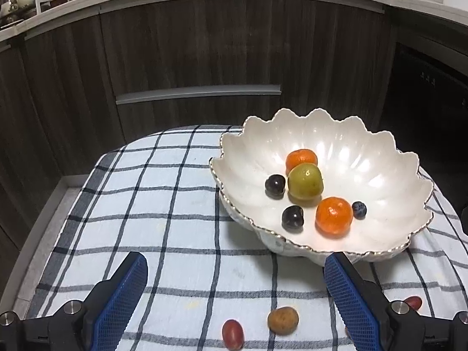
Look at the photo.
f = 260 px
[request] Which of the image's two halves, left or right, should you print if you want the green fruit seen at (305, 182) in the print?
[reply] Right.
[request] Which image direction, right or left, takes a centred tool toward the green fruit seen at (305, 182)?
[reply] Right.
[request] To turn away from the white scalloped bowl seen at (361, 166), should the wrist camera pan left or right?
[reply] Left.
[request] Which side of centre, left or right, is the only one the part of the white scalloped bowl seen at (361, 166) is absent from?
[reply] Left.
